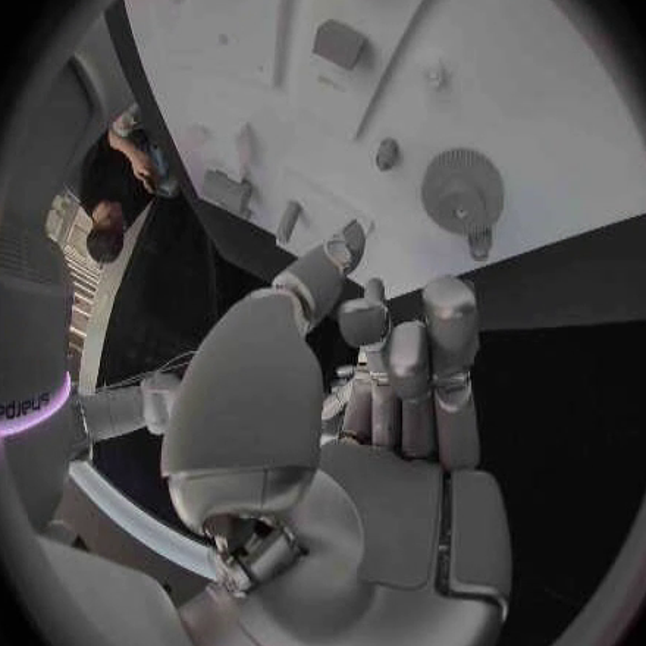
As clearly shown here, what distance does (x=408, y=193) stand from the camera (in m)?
0.15

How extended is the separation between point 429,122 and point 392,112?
0.02 metres

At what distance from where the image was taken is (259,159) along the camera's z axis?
7.00 inches

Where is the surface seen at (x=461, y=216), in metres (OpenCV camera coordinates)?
(0.098, -0.062, 0.113)

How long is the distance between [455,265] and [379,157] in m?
0.14

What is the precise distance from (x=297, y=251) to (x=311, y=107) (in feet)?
0.65

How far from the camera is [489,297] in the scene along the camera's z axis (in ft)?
0.67

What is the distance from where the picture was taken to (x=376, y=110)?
10.0 cm

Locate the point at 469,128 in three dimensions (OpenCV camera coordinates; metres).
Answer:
(0.086, -0.096, 0.078)

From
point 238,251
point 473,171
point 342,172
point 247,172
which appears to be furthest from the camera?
point 238,251

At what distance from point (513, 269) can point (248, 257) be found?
0.53 metres

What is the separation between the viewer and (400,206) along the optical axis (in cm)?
16.4

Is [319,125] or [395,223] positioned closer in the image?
[319,125]

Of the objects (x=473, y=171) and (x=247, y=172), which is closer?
(x=473, y=171)

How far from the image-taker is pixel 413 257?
0.725 feet

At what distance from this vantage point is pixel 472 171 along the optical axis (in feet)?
0.29

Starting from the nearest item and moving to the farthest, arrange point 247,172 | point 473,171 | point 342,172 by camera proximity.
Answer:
point 473,171, point 342,172, point 247,172

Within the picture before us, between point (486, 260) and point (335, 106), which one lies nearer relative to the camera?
point (335, 106)

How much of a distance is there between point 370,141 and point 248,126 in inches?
4.42

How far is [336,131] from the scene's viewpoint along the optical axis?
122mm

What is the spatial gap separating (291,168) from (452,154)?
0.14 metres

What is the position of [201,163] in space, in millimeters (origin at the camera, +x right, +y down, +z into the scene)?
(-160, -165, 203)

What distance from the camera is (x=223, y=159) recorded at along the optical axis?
0.565ft
